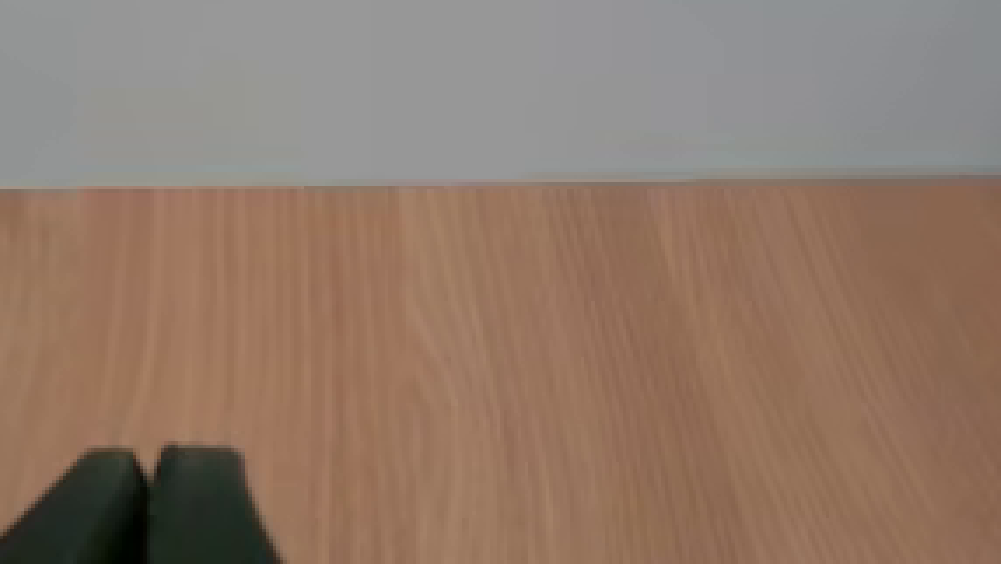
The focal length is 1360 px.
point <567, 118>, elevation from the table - 2.4 cm.
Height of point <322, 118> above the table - 2.6 cm.
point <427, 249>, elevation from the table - 0.0 cm.
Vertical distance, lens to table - 28.1 cm.
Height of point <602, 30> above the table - 5.8 cm.
